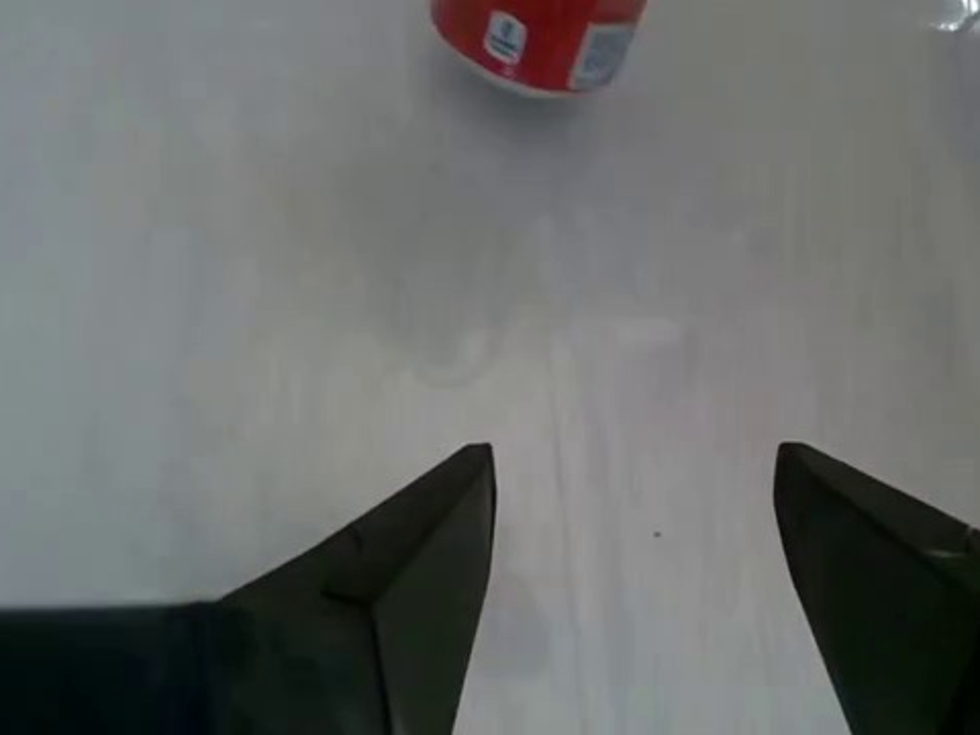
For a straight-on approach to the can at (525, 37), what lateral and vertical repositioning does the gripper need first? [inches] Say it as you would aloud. left: one inch, then up: three inches
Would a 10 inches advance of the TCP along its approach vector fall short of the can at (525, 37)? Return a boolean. false
